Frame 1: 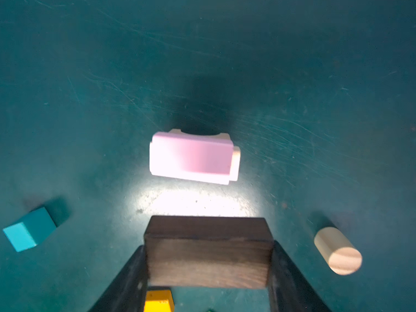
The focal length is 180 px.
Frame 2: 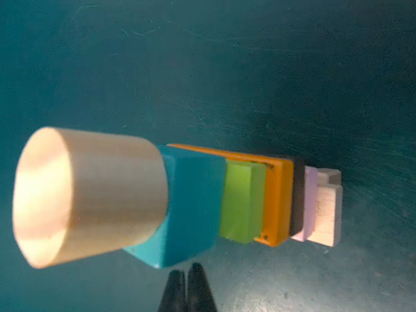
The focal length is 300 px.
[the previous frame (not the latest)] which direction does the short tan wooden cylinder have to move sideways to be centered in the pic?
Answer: left
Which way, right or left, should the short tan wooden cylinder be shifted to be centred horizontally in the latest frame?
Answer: right
